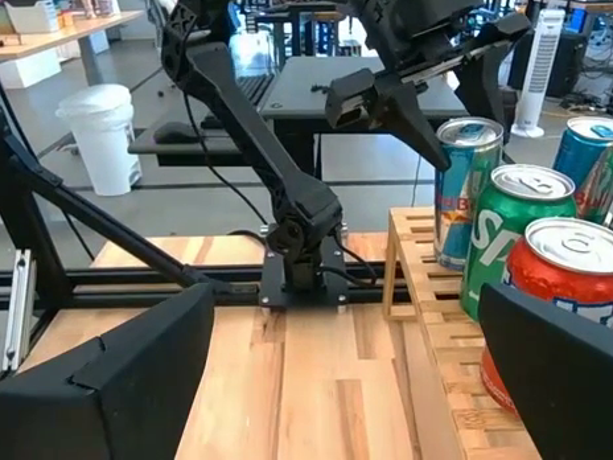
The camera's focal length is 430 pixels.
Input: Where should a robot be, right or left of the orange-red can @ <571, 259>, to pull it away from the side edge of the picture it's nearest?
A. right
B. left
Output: B. left
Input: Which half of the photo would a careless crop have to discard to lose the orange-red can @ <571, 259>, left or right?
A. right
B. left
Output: A. right
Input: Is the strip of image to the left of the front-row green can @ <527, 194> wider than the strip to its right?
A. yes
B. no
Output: A. yes
